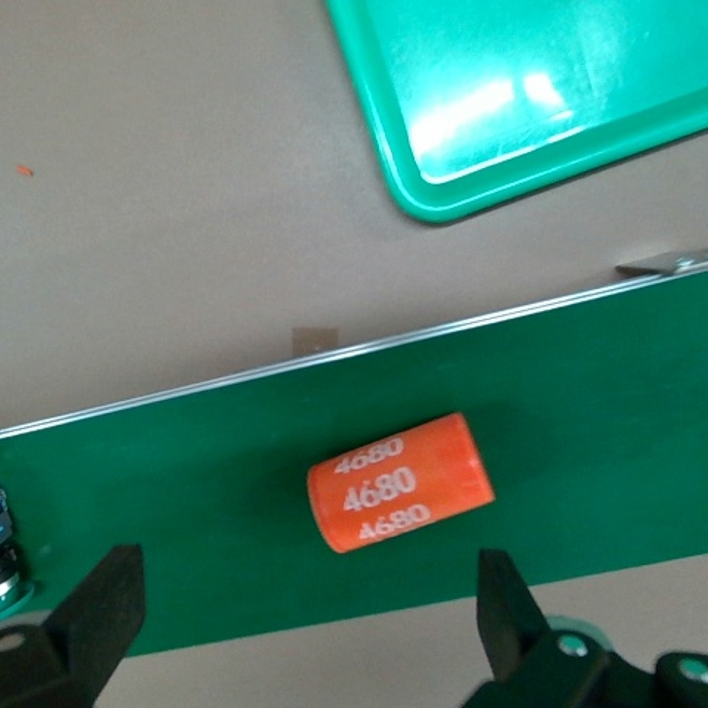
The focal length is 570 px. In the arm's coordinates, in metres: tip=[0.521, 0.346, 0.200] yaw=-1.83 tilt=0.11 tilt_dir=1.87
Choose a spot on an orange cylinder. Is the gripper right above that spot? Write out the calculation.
Orange cylinder: at (416, 478)
Where the gripper would land: (333, 500)
Error right in the picture ≈ 0.029 m
Error up in the picture ≈ 0.010 m
Picture right, in the arm's axes = (cos(yaw), sin(yaw)) = (cos(-1.83), sin(-1.83)) = (-0.256, -0.967)
Picture up, in the arm's axes = (-sin(yaw), cos(yaw)) = (0.967, -0.256)
Move = error right × picture right + error up × picture up = 0.029 × (-0.256, -0.967) + 0.010 × (0.967, -0.256) = (0.002, -0.031) m
New position = tip + move = (0.521, 0.346) + (0.002, -0.031) = (0.523, 0.315) m
Length of the move = √(0.002² + (-0.031)²) = 0.031 m
Lined up (within 0.02 m)? 0.031 ≥ 0.02, so no
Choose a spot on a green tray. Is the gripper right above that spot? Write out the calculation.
Green tray: at (494, 99)
Where the gripper would land: (333, 500)
Error right in the picture ≈ 0.077 m
Error up in the picture ≈ 0.175 m
Picture right, in the arm's axes = (cos(yaw), sin(yaw)) = (cos(-1.83), sin(-1.83)) = (-0.256, -0.967)
Picture up, in the arm's axes = (-sin(yaw), cos(yaw)) = (0.967, -0.256)
Move = error right × picture right + error up × picture up = 0.077 × (-0.256, -0.967) + 0.175 × (0.967, -0.256) = (0.150, -0.119) m
New position = tip + move = (0.521, 0.346) + (0.150, -0.119) = (0.671, 0.227) m
Length of the move = √(0.150² + (-0.119)²) = 0.191 m
Lined up (within 0.02 m)? 0.191 ≥ 0.02, so no
